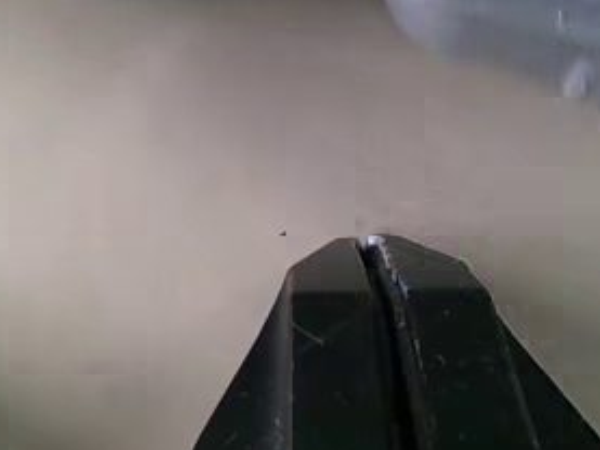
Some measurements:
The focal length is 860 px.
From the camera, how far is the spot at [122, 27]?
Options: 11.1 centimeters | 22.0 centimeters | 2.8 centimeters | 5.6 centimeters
11.1 centimeters
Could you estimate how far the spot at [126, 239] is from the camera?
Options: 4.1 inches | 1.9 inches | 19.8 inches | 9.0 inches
4.1 inches
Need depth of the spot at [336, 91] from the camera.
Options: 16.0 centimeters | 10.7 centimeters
10.7 centimeters
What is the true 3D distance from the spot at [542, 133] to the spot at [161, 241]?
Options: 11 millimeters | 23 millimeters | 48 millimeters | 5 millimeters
48 millimeters
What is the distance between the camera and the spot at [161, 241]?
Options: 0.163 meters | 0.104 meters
0.104 meters
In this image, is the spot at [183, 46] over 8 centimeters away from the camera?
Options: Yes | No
Yes
